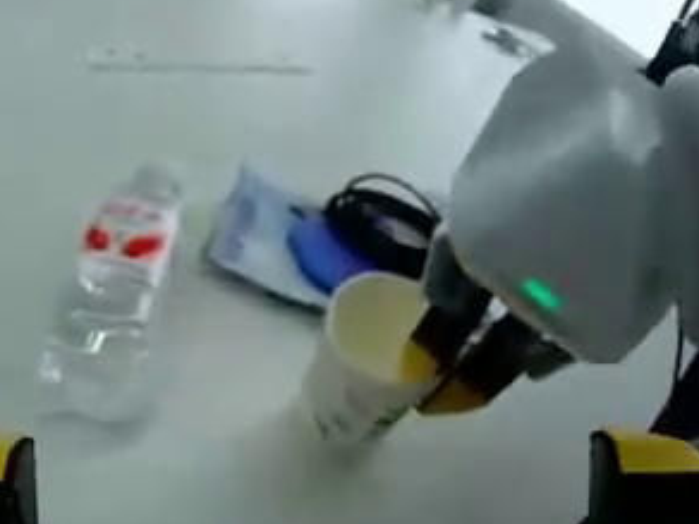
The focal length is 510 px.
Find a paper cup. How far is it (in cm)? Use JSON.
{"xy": [357, 388], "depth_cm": 22.5}
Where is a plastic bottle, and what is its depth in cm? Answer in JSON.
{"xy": [96, 336], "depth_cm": 21.7}
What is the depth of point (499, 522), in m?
0.25
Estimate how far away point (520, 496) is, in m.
0.27
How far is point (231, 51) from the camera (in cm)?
62.8
